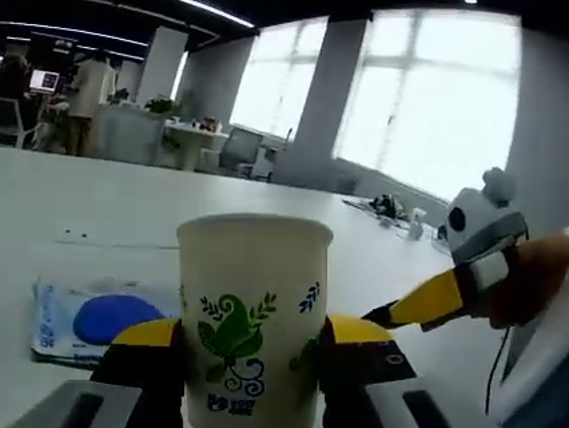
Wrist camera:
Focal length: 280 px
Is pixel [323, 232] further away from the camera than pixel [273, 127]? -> No
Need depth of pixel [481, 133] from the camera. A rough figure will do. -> 1.8 m
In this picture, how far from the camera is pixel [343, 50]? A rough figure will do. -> 2.8 m
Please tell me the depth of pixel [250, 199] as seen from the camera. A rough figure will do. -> 1.0 m
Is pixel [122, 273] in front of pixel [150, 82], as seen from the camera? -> Yes
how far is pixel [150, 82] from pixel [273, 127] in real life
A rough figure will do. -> 3.0 m
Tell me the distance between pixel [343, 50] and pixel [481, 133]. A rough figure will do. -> 1.8 m
